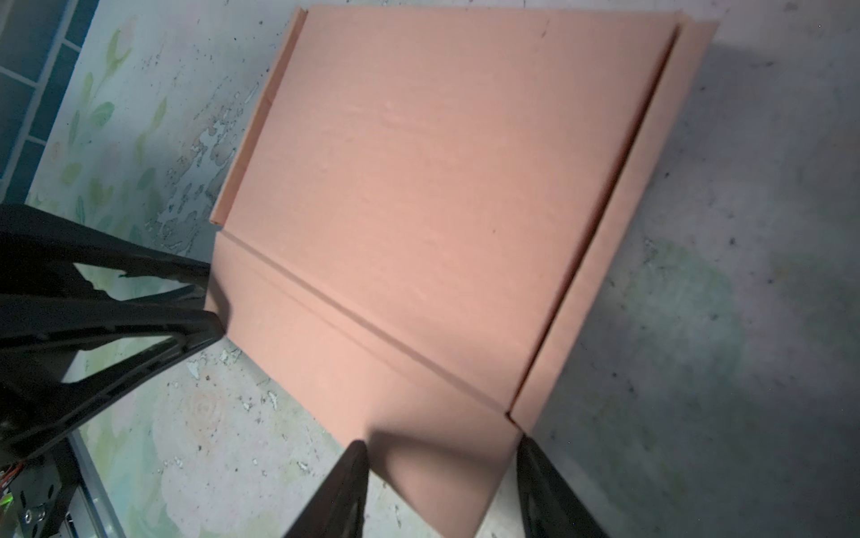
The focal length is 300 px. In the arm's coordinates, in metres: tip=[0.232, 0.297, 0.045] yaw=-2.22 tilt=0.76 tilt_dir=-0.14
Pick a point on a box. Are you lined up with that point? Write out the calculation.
Box: at (446, 159)
Going straight down, the gripper lands at: (433, 455)
Gap right in the picture ≈ 0.010 m
Gap up in the picture ≈ 0.084 m
Picture right, in the arm's axes = (cos(yaw), sin(yaw)) = (cos(-2.22), sin(-2.22)) = (-0.605, -0.797)
Picture up, in the arm's axes = (-sin(yaw), cos(yaw)) = (0.797, -0.605)
Move = gap right × picture right + gap up × picture up = 0.010 × (-0.605, -0.797) + 0.084 × (0.797, -0.605) = (0.061, -0.059) m
New position = tip + move = (0.232, 0.297) + (0.061, -0.059) = (0.293, 0.238) m
Distance to move = √(0.061² + (-0.059)²) = 0.085 m
Lined up (within 0.02 m)? 0.085 ≥ 0.02, so no
